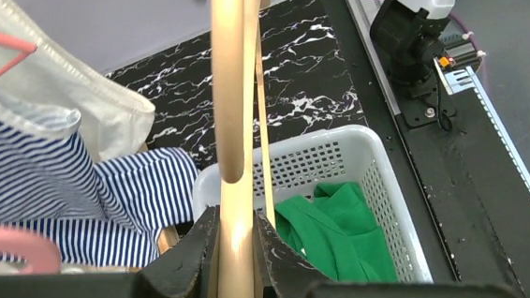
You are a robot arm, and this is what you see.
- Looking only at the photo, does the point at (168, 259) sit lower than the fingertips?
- Yes.
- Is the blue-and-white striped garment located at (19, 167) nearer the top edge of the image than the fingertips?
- Yes.
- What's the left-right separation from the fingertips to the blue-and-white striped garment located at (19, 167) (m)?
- About 0.252 m left.
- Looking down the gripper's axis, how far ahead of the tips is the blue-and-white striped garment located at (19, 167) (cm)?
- 18.5 cm from the fingertips.
